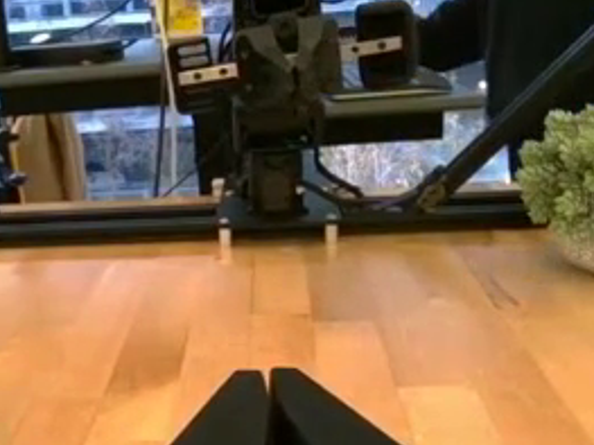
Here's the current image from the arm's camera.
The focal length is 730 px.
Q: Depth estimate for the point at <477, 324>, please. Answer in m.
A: 0.566 m
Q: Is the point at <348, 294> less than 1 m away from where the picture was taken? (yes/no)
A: yes
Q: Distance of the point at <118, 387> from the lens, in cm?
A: 47.3 cm
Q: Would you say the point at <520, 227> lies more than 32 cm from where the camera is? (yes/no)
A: yes
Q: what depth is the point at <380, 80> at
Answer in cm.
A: 61.2 cm
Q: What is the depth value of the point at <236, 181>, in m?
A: 0.855 m
